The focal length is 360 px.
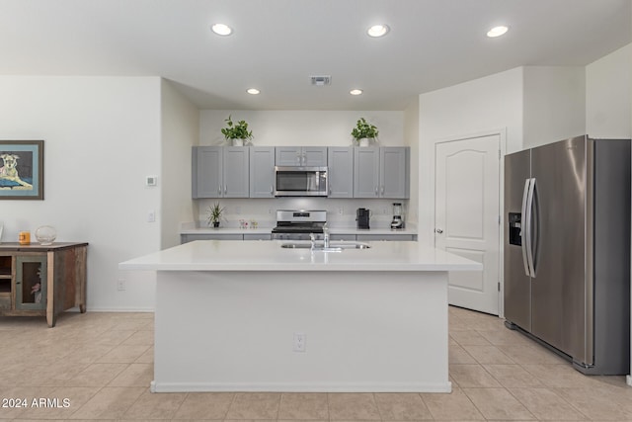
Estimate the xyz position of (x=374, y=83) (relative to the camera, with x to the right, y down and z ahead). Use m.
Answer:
(0.66, -1.43, 4.03)

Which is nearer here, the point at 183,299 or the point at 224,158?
the point at 183,299

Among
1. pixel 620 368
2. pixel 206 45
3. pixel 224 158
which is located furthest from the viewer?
pixel 224 158

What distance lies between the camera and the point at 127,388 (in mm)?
2246

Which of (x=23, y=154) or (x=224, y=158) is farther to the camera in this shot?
(x=224, y=158)

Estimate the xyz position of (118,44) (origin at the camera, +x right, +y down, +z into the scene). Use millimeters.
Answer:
(-1717, -1439, 3105)

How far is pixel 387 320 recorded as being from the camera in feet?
7.27

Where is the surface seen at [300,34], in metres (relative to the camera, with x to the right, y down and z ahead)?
(-0.12, -1.43, 2.90)

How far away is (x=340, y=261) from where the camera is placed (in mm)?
2016

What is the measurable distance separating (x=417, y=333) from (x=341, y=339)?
0.47m

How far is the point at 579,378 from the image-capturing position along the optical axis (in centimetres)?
240

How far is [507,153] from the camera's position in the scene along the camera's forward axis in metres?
3.66

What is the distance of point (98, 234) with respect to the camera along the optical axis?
3887 millimetres

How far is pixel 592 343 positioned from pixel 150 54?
4204mm

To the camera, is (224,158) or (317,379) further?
(224,158)

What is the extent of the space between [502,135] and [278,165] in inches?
106

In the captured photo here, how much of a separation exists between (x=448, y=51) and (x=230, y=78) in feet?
7.28

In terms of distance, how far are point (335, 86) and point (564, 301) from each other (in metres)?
3.04

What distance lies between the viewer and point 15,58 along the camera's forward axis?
3.41 metres

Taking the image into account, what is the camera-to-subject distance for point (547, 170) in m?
2.78

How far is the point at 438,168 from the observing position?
4262mm

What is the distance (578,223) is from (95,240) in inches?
175

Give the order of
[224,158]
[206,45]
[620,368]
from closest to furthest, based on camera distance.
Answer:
[620,368] → [206,45] → [224,158]
